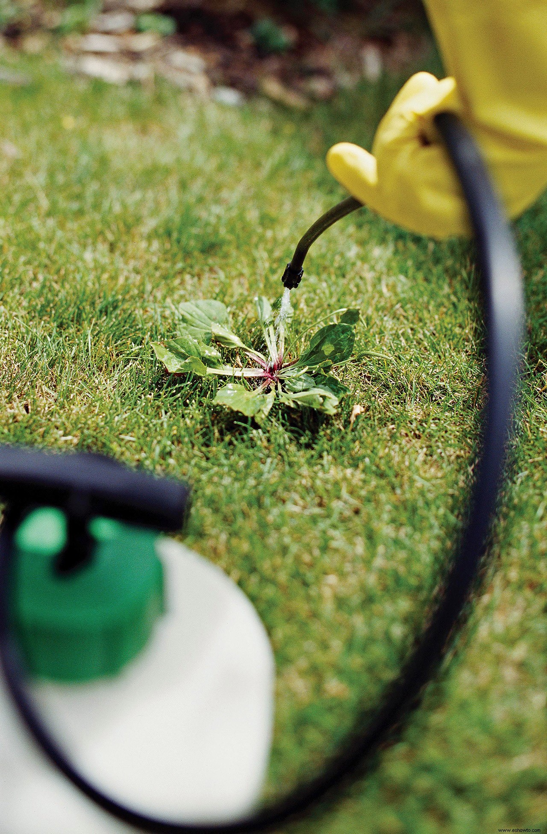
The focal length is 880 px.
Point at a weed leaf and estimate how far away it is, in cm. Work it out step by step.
Location: (245, 400)
Edge pixels: (217, 393), (271, 406)
Apparent size = √((271 - 217)² + (406 - 393)²) = 56 px
True size ≈ 6.0 cm
Distance = focal length · true size / apparent size = 880 · 6.0 / 56 = 94.3 cm
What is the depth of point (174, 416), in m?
0.985
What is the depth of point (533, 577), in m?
0.858
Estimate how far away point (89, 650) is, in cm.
73.0
